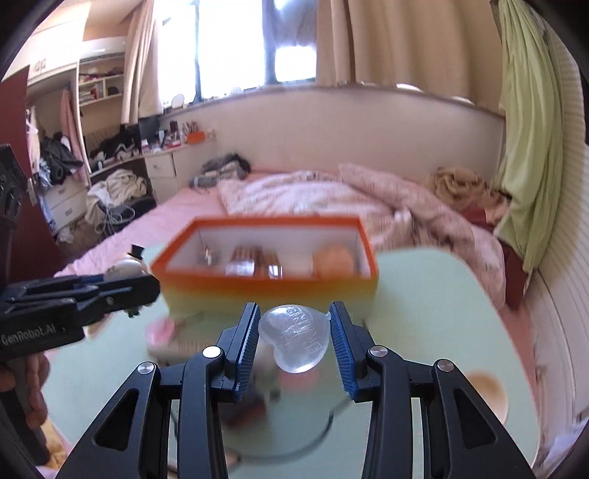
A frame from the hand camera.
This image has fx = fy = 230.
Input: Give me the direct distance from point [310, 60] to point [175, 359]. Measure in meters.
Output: 1.537
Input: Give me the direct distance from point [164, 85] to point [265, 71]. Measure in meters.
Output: 1.065
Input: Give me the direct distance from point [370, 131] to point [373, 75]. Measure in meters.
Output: 0.327
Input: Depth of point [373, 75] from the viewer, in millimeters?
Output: 786
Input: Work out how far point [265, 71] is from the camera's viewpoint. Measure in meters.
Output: 1.138
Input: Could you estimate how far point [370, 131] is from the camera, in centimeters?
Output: 105.4
